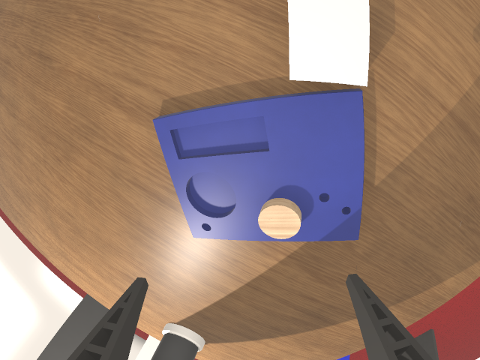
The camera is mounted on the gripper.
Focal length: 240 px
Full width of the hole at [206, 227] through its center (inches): 0.4
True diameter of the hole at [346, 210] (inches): 0.3
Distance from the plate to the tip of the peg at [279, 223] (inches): 0.4
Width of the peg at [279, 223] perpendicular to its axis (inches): 1.3
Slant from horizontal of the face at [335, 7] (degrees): 0
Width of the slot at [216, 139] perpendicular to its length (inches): 1.0
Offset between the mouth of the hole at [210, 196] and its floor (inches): 0.3
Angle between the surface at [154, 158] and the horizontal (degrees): 0
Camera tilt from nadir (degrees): 33
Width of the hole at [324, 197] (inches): 0.3
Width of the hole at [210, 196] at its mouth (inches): 1.8
